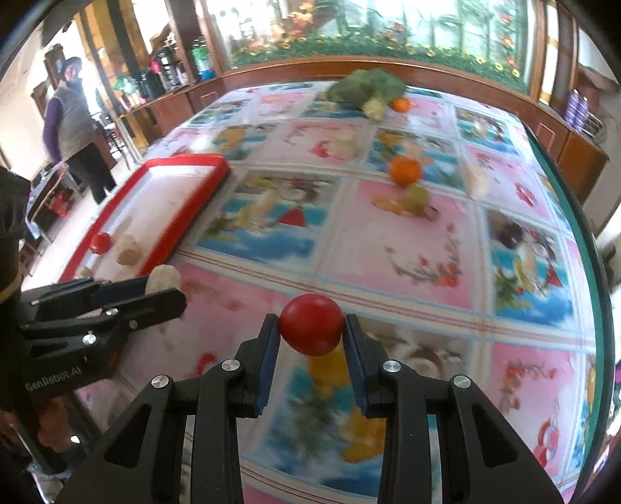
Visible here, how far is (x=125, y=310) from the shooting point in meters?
0.099

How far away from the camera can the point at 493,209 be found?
0.204 metres

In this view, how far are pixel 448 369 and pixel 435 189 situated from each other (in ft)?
0.609

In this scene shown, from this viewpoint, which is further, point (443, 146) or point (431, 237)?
point (443, 146)

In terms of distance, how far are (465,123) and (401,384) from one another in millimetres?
462

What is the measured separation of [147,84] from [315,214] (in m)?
1.785

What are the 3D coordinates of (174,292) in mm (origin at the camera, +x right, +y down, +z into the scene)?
(-80, 20, 127)

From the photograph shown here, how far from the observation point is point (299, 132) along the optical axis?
13.16 inches

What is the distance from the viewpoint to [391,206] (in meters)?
0.221

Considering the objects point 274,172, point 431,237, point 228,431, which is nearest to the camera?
point 228,431

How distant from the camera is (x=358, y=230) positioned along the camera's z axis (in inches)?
8.28

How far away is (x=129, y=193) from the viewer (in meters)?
0.309

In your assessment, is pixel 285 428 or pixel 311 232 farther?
pixel 311 232

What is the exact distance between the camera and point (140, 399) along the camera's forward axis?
2.05 inches

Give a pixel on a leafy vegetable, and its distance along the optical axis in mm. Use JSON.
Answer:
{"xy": [365, 91], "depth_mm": 305}

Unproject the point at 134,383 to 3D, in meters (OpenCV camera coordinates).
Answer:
(-0.155, 0.112, 0.149)

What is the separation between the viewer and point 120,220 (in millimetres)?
284

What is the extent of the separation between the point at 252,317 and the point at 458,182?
0.265m

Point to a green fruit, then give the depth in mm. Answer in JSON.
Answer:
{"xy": [416, 194], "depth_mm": 200}

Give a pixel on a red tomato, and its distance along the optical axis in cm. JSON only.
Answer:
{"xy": [311, 324], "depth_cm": 10.6}
